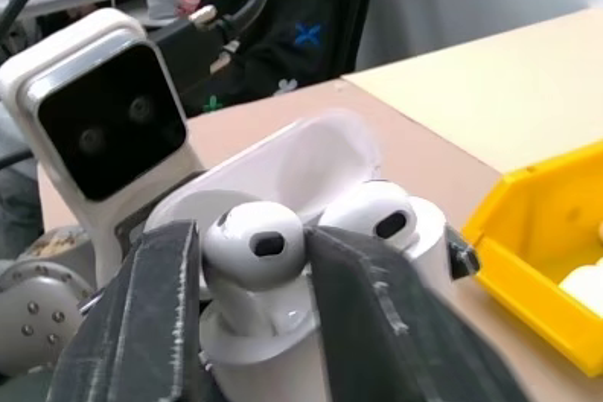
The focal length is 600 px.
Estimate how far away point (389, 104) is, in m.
0.66
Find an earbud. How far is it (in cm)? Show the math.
Location: (376, 207)
Opposite edges: (338, 199), (415, 222)
Span in the image = sqrt((415 - 338)^2 + (222 - 199)^2) = 80 px
Actual span ≈ 1.6 cm
Depth = focal length * actual span / span in the image = 600 * 1.6 / 80 = 12.0 cm
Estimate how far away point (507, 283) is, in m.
0.34
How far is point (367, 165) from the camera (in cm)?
13.2
